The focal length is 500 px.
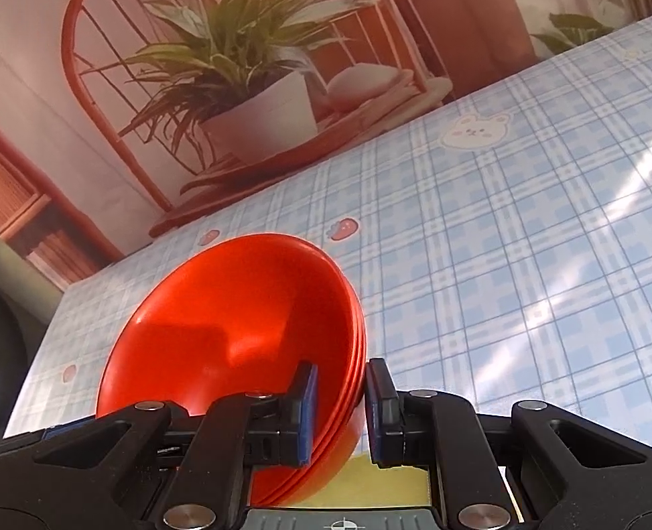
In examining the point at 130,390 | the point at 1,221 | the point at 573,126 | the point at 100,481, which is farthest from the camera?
the point at 1,221

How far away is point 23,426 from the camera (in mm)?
498

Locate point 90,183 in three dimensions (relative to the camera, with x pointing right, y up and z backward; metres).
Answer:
(-0.338, 0.114, -0.657)

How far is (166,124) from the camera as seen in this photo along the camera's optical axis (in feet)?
1.947

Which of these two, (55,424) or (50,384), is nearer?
(55,424)

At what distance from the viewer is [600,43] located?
38.9 centimetres

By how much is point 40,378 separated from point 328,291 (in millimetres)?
547

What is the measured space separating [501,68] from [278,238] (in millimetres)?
486

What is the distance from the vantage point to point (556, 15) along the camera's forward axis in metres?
0.483

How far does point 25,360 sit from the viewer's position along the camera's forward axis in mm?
1292

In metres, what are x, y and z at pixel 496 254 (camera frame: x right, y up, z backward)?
(0.108, 0.006, -0.303)

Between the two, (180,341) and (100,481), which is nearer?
(100,481)

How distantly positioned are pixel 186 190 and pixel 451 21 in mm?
411

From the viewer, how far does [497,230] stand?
0.316 meters

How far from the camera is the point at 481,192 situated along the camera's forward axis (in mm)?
348

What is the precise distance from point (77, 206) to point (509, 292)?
0.633 meters

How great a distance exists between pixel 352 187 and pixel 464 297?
180mm

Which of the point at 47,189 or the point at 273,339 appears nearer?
the point at 273,339

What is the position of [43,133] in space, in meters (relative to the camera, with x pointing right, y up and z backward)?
(-0.389, 0.177, -0.593)

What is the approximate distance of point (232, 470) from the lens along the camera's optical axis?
6.9 centimetres

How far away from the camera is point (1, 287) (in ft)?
4.389

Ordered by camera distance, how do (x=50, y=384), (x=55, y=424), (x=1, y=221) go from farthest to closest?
1. (x=1, y=221)
2. (x=50, y=384)
3. (x=55, y=424)

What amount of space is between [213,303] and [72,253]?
65.6 cm
